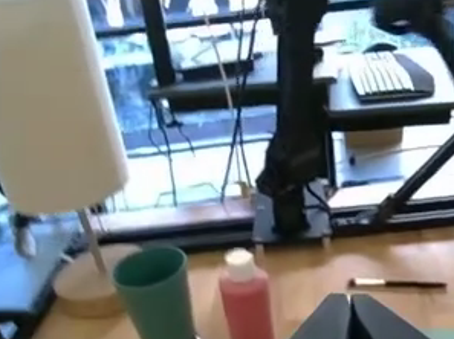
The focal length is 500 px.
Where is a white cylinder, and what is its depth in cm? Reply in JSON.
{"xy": [14, 32], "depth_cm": 49.8}
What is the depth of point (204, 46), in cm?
134.1
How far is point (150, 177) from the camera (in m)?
3.13
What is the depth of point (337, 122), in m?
1.17
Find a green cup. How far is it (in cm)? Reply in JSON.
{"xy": [150, 271], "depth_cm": 59.9}
